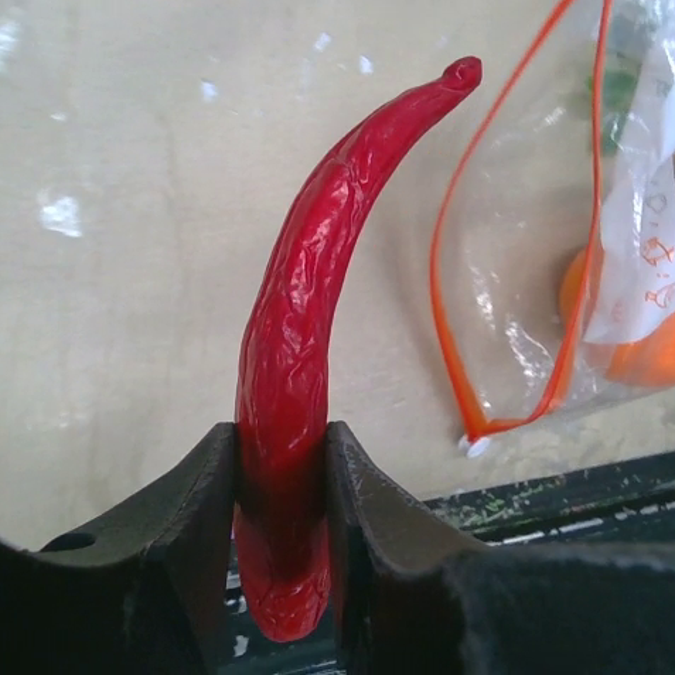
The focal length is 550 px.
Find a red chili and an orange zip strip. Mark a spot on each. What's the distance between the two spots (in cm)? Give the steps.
Red chili: pixel (282, 391), depth ≈ 12.4 cm
Orange zip strip: pixel (480, 426), depth ≈ 30.6 cm
Difference across the image ≈ 10.7 cm
Depth difference = 30.6 - 12.4 = 18.2 cm
Straight-line distance = √(difference across the image² + depth difference²) = √(10.7² + 18.2²) = 21.1 cm
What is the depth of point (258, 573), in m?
0.135
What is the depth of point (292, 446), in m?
0.125
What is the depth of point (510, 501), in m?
0.327
